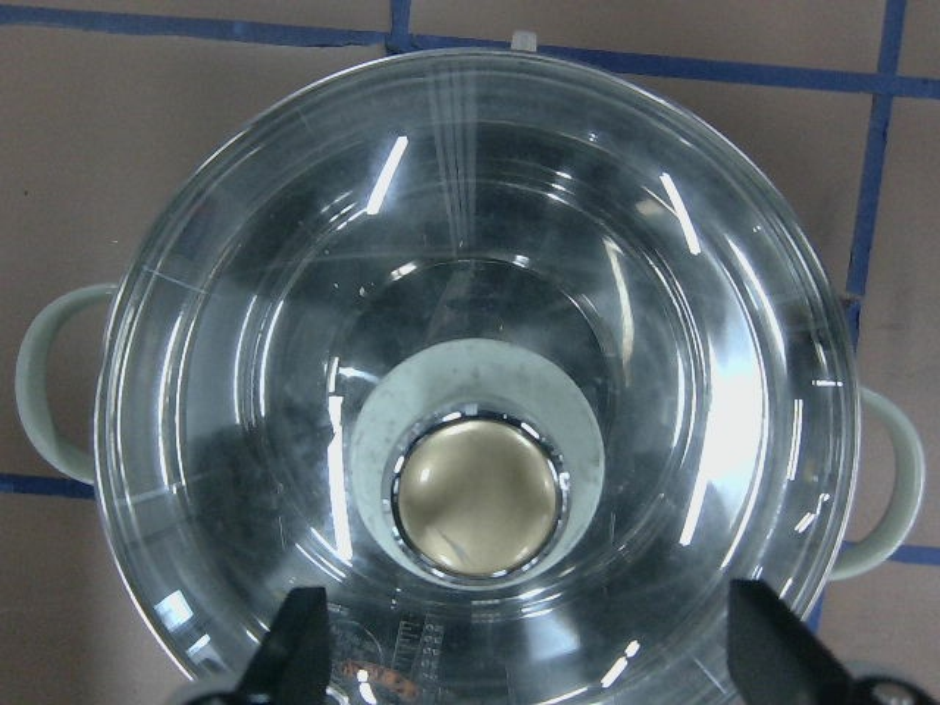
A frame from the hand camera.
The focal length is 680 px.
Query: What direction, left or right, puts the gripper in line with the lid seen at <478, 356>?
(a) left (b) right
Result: a
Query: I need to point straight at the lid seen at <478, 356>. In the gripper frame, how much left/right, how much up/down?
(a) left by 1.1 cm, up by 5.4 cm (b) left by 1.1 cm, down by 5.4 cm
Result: a
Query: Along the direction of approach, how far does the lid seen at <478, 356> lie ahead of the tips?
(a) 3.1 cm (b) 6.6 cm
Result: a
